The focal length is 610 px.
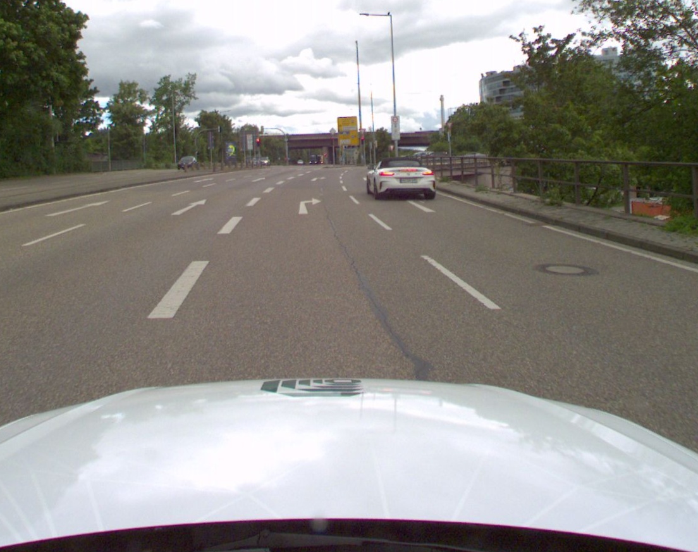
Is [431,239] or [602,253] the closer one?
[602,253]

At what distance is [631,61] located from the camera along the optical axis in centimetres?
1262

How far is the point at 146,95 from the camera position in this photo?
223 feet

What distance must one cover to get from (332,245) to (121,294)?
13.2ft

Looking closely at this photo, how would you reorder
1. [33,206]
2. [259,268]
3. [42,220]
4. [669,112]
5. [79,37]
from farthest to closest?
[79,37], [33,206], [42,220], [669,112], [259,268]

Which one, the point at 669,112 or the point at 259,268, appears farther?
the point at 669,112

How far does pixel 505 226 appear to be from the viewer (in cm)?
1221

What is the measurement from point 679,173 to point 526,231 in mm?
3390

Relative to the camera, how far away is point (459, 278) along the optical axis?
24.3ft

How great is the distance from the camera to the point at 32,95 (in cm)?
3743

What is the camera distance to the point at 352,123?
6823 cm

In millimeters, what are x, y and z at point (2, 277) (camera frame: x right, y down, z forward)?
(-4401, 29, 7610)

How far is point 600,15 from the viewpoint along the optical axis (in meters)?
12.6

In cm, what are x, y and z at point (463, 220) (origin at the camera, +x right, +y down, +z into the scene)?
(236, -119, 1326)

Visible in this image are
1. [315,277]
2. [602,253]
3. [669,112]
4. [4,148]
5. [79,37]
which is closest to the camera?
[315,277]

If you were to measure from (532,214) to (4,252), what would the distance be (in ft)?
34.2

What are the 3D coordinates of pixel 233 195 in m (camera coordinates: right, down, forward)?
(-4.06, -2.71, 20.96)

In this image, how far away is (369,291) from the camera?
685cm

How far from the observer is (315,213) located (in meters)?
15.3

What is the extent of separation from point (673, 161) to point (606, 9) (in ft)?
10.5

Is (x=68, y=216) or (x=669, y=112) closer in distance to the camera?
(x=669, y=112)

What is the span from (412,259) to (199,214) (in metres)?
7.81

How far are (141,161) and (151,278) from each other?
63788 mm
